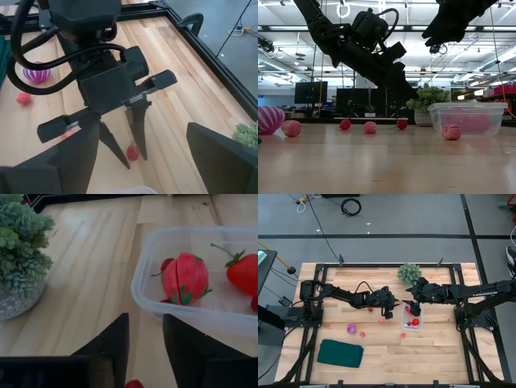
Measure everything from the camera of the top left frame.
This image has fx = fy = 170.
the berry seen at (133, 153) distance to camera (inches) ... 12.1
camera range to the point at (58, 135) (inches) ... 7.7
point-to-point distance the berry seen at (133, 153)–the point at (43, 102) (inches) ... 8.7
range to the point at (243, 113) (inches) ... 15.4
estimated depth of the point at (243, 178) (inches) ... 2.4
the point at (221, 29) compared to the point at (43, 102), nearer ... point at (43, 102)
